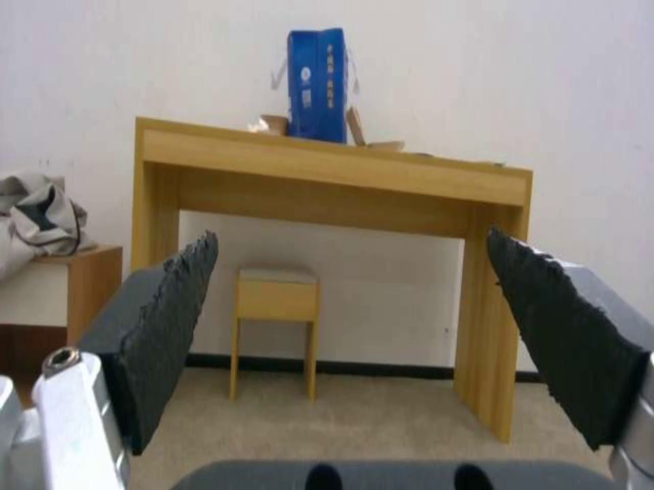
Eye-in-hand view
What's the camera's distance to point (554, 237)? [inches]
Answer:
About 68.7 in
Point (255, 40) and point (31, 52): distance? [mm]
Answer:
About 954 mm
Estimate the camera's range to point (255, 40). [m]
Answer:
About 1.533 m
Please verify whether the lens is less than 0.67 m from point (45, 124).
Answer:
No
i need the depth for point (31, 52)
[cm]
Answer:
About 142.4 cm
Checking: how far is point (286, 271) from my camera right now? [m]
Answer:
About 1.356 m
